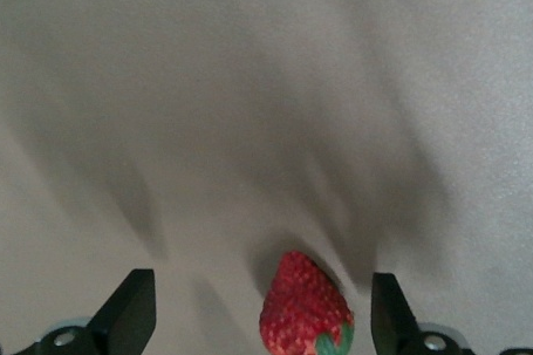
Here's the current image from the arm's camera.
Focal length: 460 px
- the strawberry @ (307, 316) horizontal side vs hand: right
